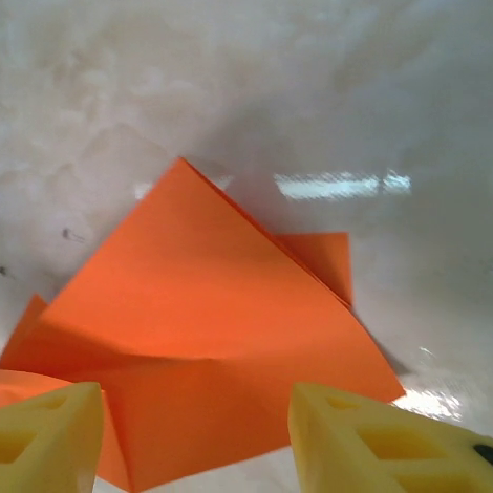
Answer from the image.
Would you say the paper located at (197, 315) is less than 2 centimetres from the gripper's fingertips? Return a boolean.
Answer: False
